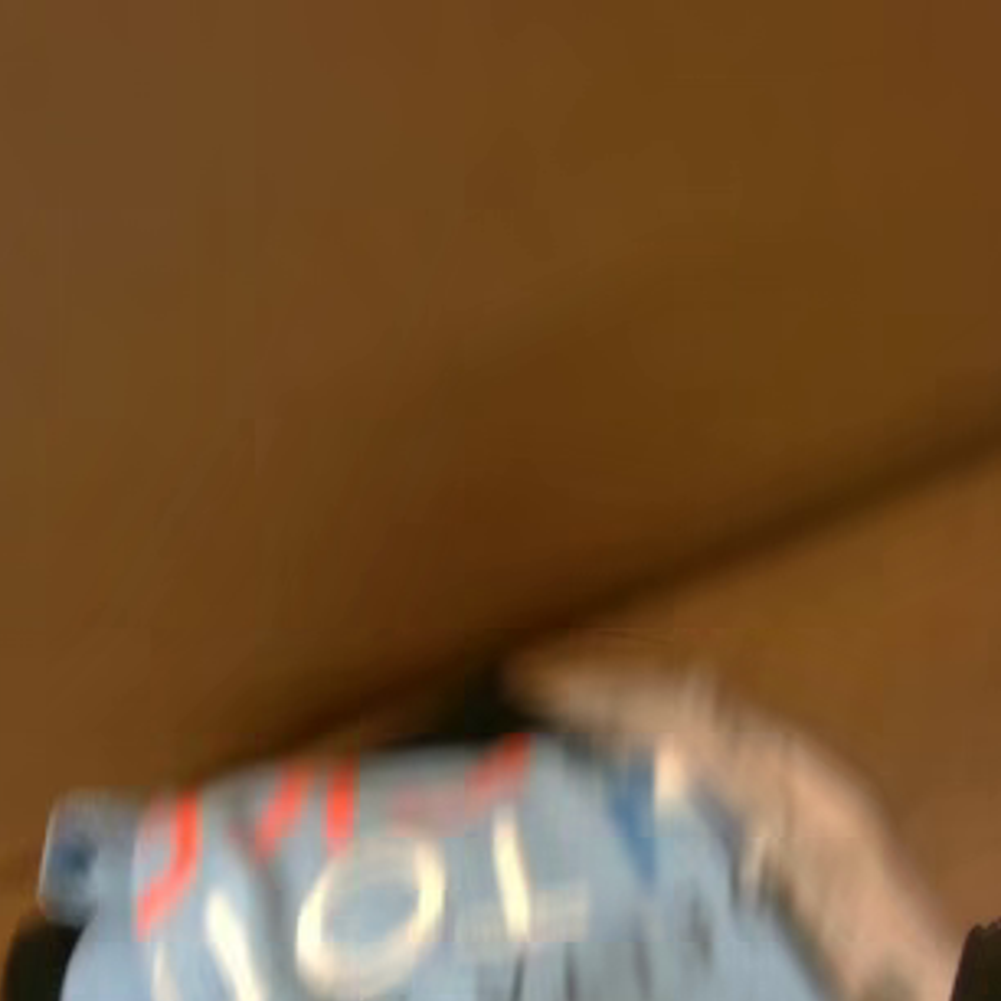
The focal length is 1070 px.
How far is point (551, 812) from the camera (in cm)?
27.9
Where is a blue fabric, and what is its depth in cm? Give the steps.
Position in the image: (446, 969)
Endpoints: (76, 958), (796, 958)
Apparent size = 796 - 76 = 720 px
Physical size ≈ 19.0 cm
Distance from the camera = focal length * physical size / apparent size = 1070 * 19.0 / 720 = 28.2 cm
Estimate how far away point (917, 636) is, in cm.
43.5
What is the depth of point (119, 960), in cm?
28.8
